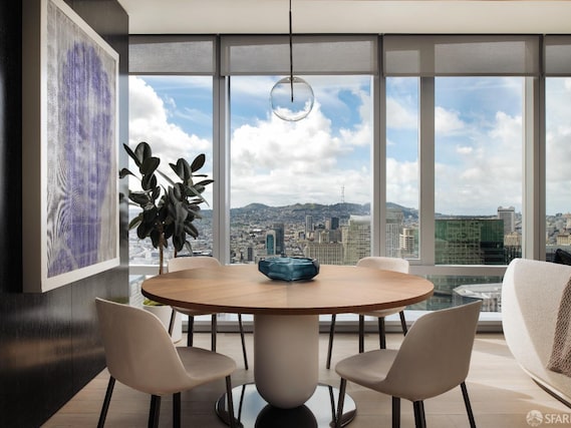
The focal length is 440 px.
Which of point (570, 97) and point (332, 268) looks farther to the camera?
point (570, 97)

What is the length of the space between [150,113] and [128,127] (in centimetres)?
28

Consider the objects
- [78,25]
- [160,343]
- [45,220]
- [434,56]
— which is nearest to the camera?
[160,343]

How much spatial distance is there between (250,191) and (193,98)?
104 centimetres

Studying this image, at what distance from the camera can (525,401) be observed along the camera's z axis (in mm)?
2612

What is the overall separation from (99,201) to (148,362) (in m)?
1.56

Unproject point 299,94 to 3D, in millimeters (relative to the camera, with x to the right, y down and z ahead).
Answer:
(78, -671, 2458)

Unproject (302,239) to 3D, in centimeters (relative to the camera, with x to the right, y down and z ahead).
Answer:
(16, 24, 421)

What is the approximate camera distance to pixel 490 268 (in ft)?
13.6

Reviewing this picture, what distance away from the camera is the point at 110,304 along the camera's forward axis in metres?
1.59

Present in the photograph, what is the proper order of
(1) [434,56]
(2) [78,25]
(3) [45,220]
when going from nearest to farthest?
1. (3) [45,220]
2. (2) [78,25]
3. (1) [434,56]

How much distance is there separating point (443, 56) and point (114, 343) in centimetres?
371

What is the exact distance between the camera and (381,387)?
5.27 feet

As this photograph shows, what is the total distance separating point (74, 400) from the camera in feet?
8.29

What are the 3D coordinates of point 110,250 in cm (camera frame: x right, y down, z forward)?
(-122, 25, 302)

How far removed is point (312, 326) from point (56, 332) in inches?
55.2

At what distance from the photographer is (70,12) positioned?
2.38 metres

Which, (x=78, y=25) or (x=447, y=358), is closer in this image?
(x=447, y=358)

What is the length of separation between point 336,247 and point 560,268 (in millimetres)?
2077

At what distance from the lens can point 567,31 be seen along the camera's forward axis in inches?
157

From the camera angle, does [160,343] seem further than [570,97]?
No

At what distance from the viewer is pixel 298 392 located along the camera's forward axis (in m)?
2.18

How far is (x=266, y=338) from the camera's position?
2.16 m
